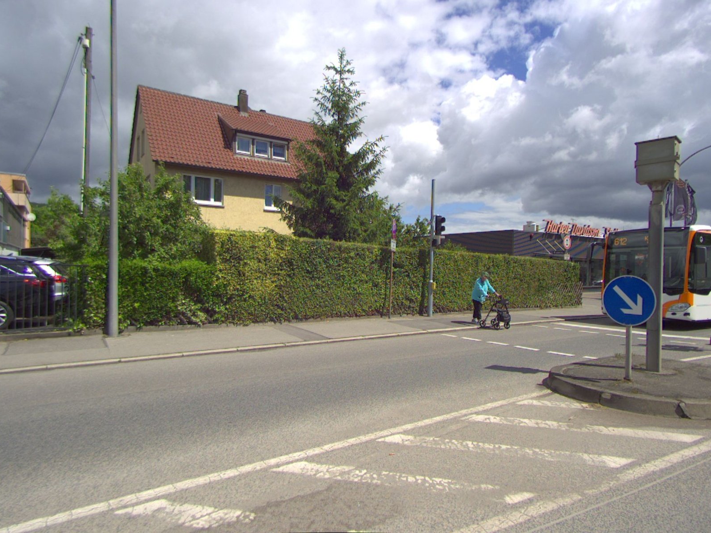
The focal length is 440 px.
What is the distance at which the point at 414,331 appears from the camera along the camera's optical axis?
1079 cm

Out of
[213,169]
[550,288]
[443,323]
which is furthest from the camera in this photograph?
[213,169]

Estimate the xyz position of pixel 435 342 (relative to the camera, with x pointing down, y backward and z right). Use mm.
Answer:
(1538, -9299, 1688)

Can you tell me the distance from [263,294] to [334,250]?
239 centimetres

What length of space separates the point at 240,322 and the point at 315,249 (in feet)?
8.91

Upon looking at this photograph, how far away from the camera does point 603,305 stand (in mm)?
5684

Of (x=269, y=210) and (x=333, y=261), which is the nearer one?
(x=333, y=261)

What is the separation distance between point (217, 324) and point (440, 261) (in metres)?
7.76

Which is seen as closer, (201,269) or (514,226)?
(201,269)

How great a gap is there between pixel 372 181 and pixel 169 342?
38.5 ft

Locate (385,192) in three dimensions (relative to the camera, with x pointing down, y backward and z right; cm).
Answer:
(-295, -1837, 122)

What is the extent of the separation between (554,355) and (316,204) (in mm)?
10666

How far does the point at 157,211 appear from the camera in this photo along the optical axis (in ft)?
31.6

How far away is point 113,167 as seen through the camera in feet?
34.2

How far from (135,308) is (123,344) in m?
1.56

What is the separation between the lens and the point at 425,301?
1407cm

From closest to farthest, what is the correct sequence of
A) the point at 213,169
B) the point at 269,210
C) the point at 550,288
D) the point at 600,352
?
1. the point at 600,352
2. the point at 550,288
3. the point at 213,169
4. the point at 269,210

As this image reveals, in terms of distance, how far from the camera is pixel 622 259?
15740 millimetres

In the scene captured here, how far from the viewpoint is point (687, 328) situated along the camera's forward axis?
12.3 m

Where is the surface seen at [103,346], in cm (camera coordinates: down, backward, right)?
(136, -752, -443)

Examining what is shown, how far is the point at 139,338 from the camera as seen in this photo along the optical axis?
8274 mm

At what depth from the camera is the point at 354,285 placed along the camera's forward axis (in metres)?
12.6

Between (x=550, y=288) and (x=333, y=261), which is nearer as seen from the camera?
(x=333, y=261)
